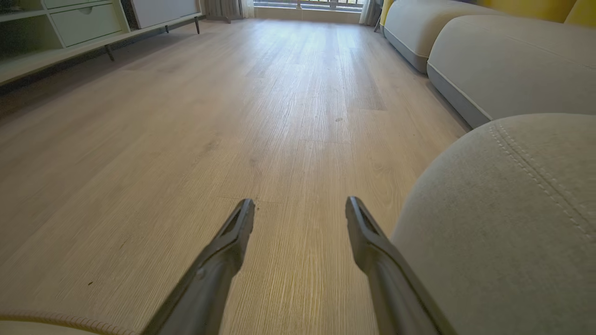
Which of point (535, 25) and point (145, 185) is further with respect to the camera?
point (535, 25)

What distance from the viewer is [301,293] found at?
41.3cm

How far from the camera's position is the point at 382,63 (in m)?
1.523

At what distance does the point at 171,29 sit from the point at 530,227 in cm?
295.1

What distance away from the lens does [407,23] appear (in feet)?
4.997

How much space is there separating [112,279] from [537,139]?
2.108 ft

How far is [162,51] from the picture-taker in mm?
1656

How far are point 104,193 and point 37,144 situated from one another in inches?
17.48

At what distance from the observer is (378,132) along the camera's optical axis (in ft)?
2.801

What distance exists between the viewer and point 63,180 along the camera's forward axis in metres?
0.624

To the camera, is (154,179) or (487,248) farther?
(154,179)

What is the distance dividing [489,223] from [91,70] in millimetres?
1903

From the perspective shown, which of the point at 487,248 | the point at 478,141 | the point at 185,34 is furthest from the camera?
the point at 185,34

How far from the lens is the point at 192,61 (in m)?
1.496

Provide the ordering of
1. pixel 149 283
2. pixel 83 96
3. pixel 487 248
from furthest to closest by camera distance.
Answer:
pixel 83 96 → pixel 149 283 → pixel 487 248

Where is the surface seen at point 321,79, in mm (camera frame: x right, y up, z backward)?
(138, 487, -1280)

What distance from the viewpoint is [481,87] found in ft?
2.548

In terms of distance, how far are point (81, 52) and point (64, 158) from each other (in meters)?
0.715

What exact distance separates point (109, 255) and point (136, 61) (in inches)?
59.20

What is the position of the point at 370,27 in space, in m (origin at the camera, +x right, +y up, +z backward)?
(0.863, 1.646, -2.679)

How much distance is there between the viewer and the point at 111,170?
661mm

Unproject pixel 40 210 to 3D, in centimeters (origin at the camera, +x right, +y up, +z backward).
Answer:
(-64.0, -10.8, -54.2)
